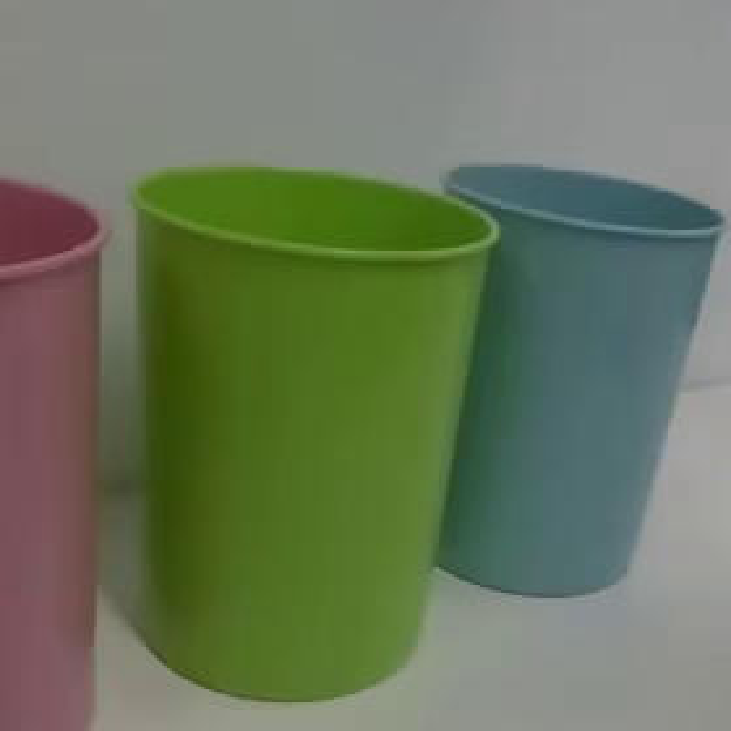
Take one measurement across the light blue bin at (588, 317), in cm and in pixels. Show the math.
Actual size ≈ 25.8 cm
Opposite edges: (579, 594), (585, 174)
Size in the image = √((585 − 579)² + (594 − 174)²) = 420 px
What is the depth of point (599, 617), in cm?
58.9
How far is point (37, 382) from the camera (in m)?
0.34
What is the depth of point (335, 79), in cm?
58.2
